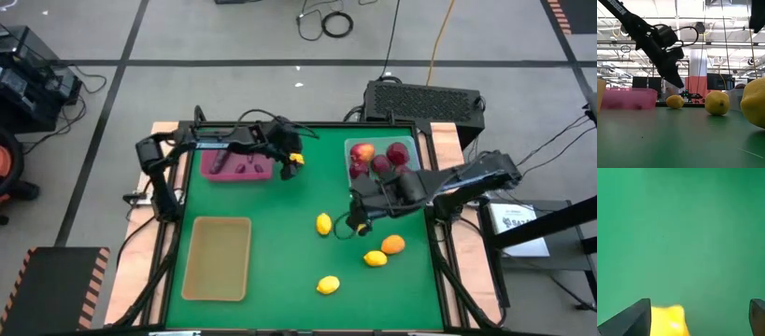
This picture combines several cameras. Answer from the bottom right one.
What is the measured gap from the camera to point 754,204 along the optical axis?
8.89 inches

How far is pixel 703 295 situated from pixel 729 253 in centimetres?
4.5

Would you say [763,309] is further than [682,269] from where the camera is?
No

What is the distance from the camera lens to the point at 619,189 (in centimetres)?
23.8

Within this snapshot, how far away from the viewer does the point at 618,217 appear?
0.737 ft

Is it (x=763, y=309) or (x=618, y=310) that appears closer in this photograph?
(x=763, y=309)

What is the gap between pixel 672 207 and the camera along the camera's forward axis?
22.7 cm

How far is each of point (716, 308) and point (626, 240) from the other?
0.10 metres

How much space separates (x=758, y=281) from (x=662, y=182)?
0.13 meters

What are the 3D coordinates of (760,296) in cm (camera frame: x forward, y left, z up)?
(18.8, -6.6, -3.7)

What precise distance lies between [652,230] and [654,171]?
69 mm

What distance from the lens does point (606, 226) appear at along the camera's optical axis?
0.723ft

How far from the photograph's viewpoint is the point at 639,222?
8.71 inches

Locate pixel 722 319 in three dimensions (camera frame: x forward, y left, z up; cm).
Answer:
(18.2, -3.3, -5.3)

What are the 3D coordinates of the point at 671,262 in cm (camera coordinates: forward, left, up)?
(20.3, 0.8, -1.0)

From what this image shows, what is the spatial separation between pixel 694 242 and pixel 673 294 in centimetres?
5.1

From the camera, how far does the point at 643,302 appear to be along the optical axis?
0.326 feet

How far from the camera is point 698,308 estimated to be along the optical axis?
0.610 feet

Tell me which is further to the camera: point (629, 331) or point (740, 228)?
point (740, 228)

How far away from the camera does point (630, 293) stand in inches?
7.57

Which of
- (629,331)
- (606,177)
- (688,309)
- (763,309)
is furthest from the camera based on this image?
(606,177)

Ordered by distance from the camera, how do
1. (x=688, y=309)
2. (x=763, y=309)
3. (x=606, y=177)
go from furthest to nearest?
1. (x=606, y=177)
2. (x=688, y=309)
3. (x=763, y=309)

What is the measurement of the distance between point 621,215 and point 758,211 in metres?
0.13
